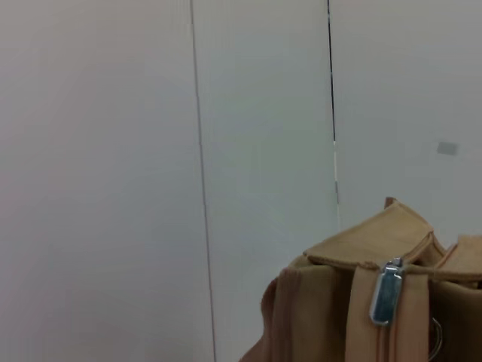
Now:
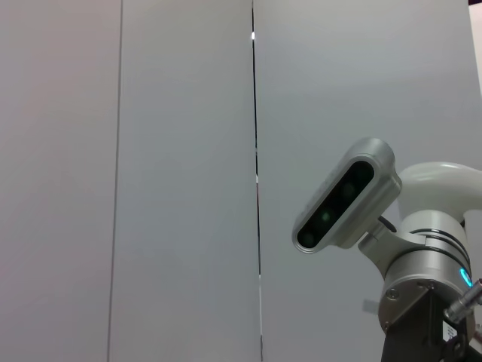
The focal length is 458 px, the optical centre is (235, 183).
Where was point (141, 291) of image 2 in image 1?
[227, 135]
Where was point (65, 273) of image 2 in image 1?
[163, 116]
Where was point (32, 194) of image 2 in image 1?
[126, 44]
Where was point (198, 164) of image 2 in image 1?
[270, 14]
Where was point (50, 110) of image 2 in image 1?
out of view
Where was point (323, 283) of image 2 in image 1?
[399, 130]
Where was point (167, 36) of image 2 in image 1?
out of view
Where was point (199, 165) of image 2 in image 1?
[272, 15]
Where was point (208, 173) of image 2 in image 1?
[281, 23]
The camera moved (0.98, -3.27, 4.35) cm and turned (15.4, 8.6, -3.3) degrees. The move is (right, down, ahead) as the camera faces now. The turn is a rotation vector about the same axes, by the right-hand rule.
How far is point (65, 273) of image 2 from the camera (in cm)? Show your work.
In image 1: (163, 116)
Lens distortion: small
With the camera's turn undone = (163, 116) rotated by (-15.4, -8.6, 3.3) degrees = (91, 234)
Parallax in y = 234 - 273 = -39 px
Pixels from centre = 234 - 183 = 51 px
Depth = (focal length * move down - pixels from centre * move ahead) / parallax = (458 * (-3.27) - 51 * 4.35) / (-39) = (-1497.66 - 221.85) / (-39) = -1719.51 / (-39) = 44.1 cm
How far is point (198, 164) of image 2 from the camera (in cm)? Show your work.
In image 1: (270, 14)
Lens distortion: small
With the camera's turn undone = (270, 14) rotated by (-15.4, -8.6, 3.3) degrees = (206, 145)
Parallax in y = 145 - 164 = -19 px
Pixels from centre = 145 - 183 = -38 px
Depth = (focal length * move down - pixels from centre * move ahead) / parallax = (458 * (-3.27) - (-38) * 4.35) / (-19) = (-1497.66 - (-165.3)) / (-19) = -1332.36 / (-19) = 70.1 cm
